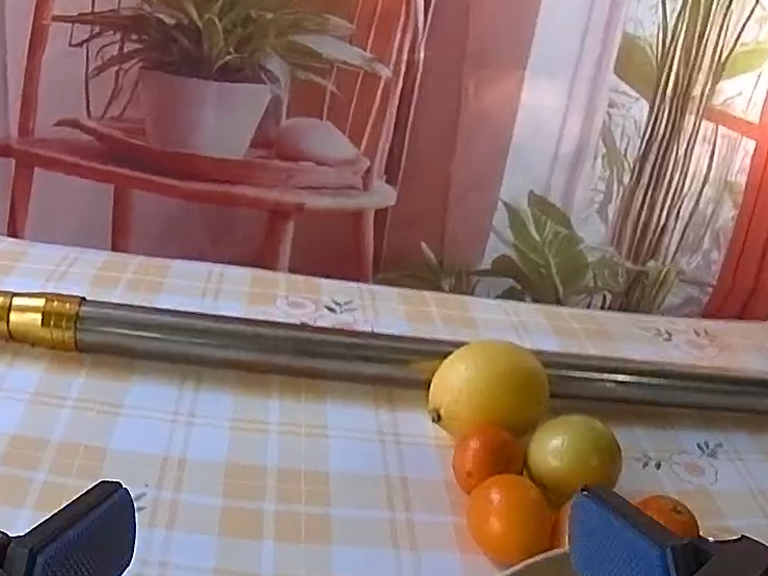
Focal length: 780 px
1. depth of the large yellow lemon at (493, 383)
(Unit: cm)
I'd say 37.5 cm.
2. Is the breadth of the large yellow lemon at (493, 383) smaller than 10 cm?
yes
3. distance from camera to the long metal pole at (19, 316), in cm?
Its depth is about 40.6 cm.
